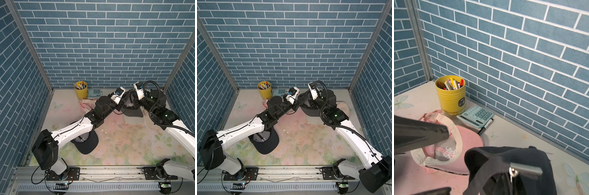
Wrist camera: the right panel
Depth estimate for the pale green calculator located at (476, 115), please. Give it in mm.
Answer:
596 millimeters
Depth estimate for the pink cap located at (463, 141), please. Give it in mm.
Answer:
481 millimeters
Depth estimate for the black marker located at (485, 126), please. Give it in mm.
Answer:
557 millimeters
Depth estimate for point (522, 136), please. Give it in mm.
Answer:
548 millimeters
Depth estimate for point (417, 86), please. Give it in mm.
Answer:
758 millimeters
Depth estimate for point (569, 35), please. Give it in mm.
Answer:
354 millimeters
